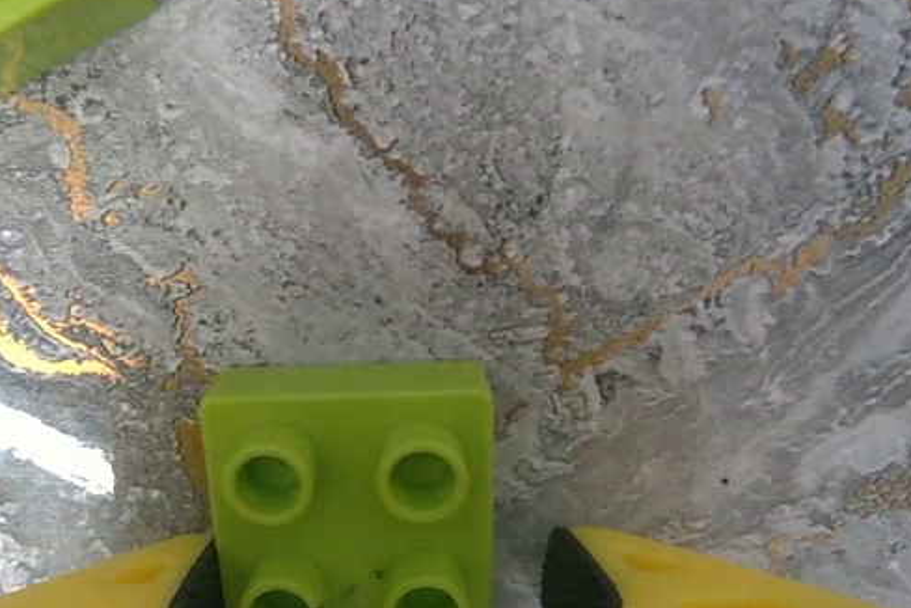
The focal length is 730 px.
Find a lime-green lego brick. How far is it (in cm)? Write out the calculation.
Position in the image: (349, 470)
Opposite edges: (219, 551), (492, 546)
Apparent span = sqrt((492 - 219)^2 + (551 - 546)^2) = 273 px
Real span: about 3.1 cm
Distance = focal length * real span / apparent span = 730 * 3.1 / 273 = 8.3 cm
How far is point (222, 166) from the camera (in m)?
0.08
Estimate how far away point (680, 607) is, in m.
0.07
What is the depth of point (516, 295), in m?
0.08
